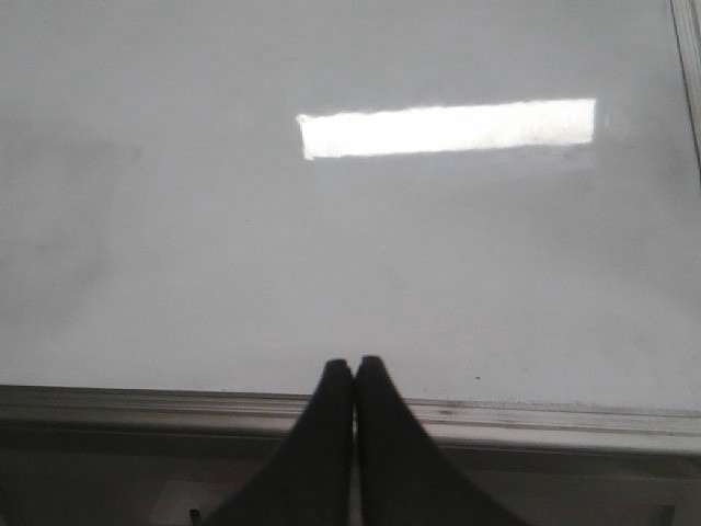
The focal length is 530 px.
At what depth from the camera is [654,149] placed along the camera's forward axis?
11.00 inches

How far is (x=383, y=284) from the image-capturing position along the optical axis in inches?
10.84

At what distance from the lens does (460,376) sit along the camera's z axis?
10.19 inches

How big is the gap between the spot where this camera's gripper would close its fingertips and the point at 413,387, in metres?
0.15

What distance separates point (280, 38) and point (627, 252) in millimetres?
226

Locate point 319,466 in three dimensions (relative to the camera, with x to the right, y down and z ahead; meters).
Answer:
(-0.005, 0.029, 0.073)

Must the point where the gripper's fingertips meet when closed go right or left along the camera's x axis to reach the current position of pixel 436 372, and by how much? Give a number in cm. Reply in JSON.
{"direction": "right", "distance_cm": 3.9}

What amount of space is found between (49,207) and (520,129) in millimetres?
267

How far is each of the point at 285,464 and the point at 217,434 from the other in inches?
8.08

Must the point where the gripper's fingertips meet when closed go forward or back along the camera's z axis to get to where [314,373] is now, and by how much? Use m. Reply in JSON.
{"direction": "forward", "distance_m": 0.149}

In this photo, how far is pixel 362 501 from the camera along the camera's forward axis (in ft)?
0.28

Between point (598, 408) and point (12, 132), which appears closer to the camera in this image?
point (598, 408)

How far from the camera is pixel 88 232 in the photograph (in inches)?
11.86

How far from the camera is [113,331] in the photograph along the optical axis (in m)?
0.28

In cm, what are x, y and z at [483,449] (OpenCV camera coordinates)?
(5.9, 9.1, 24.8)

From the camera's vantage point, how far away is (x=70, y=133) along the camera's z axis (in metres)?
0.32

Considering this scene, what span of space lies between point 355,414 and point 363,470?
1.1 cm

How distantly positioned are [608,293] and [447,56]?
155 mm

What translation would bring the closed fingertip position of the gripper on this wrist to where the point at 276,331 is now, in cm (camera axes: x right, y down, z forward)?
(-4.1, 0.9, 15.7)

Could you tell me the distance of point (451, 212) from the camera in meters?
0.28

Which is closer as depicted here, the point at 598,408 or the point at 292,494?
the point at 292,494

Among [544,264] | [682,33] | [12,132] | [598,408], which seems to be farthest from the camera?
[12,132]

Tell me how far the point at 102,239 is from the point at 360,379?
24.6 centimetres

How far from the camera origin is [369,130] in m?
0.30

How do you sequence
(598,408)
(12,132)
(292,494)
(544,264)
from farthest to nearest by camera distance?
(12,132) → (544,264) → (598,408) → (292,494)

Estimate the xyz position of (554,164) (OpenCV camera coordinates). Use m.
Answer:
(0.105, -0.046, 0.283)

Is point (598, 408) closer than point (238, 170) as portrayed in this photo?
Yes
